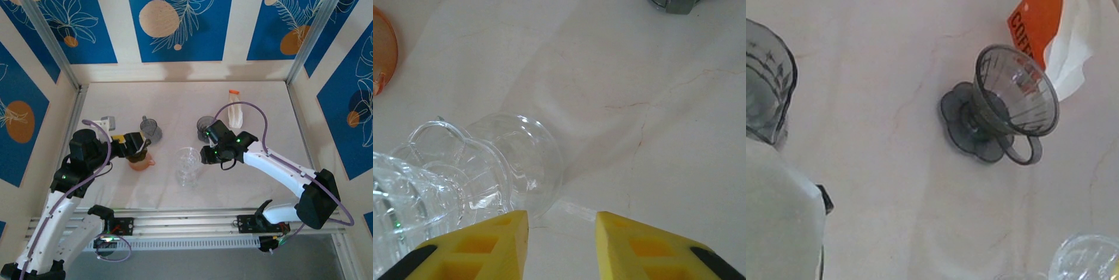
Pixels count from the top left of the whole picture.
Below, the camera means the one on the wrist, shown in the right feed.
Of the spot at pixel (x=950, y=9) and the spot at pixel (x=830, y=187), the one sitting further away is the spot at pixel (x=950, y=9).
As the crow flies, the spot at pixel (x=1017, y=128) to the spot at pixel (x=1017, y=101) is 0.074 m.
The spot at pixel (x=830, y=187) and the spot at pixel (x=924, y=125) are 0.125 m apart.
The Euclidean distance from the spot at pixel (x=935, y=134) to the spot at pixel (x=1046, y=218) measures 0.156 m.
